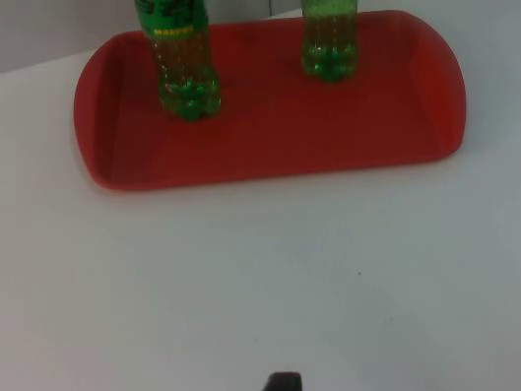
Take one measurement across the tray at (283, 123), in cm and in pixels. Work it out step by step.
True size: about 37.9 cm
Edge pixels: (74, 117), (462, 79)
Size in pixels = sqrt((462 - 74)^2 + (117 - 79)^2) = 390 px
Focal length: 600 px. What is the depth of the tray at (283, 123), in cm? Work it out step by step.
Distance from the camera = focal length * true size / size in pixels = 600 * 37.9 / 390 = 58.3 cm
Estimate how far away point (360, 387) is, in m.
0.42
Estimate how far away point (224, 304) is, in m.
0.47
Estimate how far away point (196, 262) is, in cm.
49.8
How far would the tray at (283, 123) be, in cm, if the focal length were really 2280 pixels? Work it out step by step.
Distance from the camera = focal length * true size / size in pixels = 2280 * 37.9 / 390 = 221.6 cm
